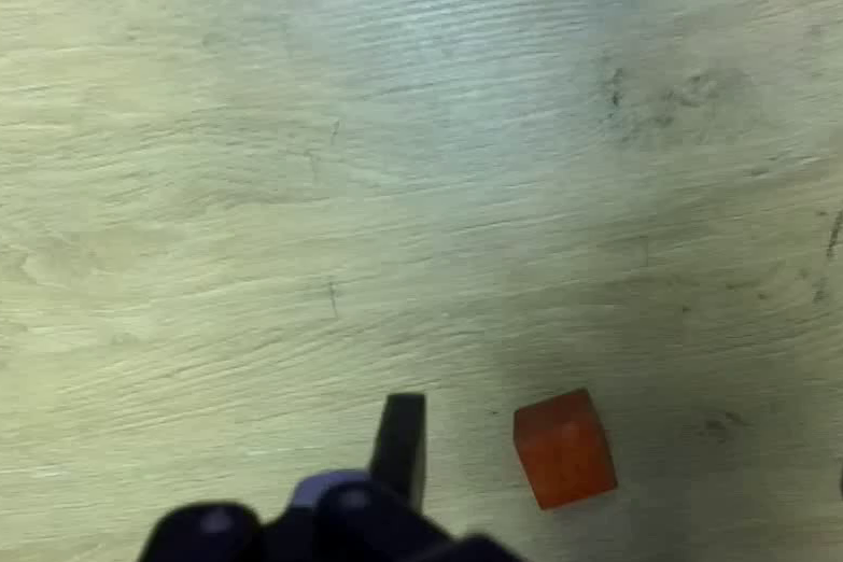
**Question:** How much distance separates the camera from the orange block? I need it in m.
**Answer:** 0.363 meters

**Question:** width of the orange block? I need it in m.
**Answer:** 0.040 meters

